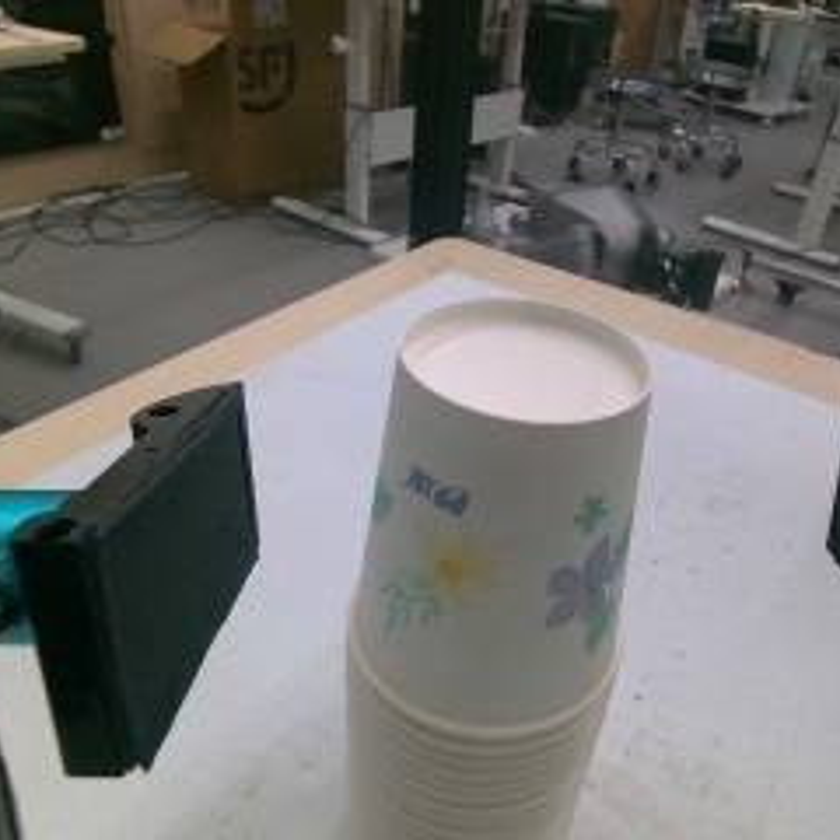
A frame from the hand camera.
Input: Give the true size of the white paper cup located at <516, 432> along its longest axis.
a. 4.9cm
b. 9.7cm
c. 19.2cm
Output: b
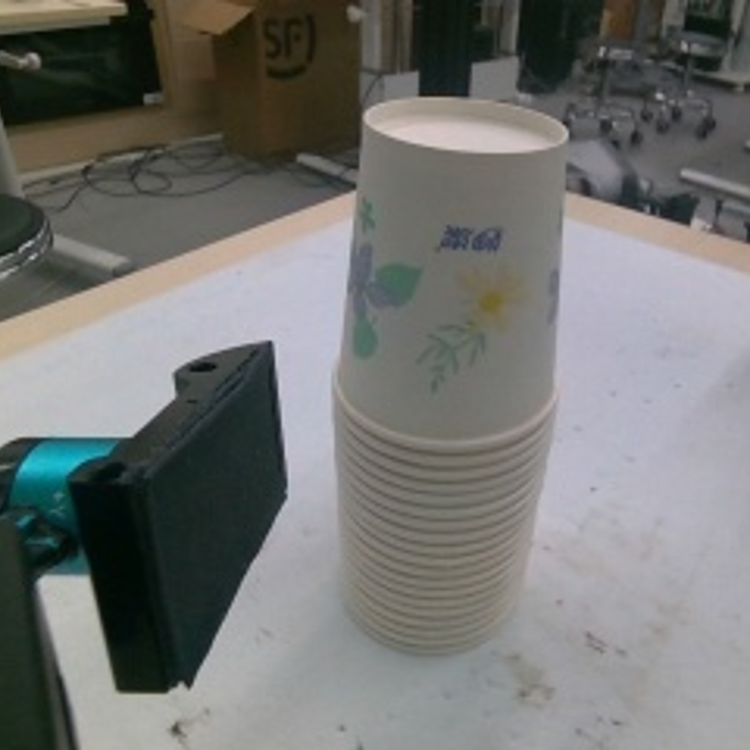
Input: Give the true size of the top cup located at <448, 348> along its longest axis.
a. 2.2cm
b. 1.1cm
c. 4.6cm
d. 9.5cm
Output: d
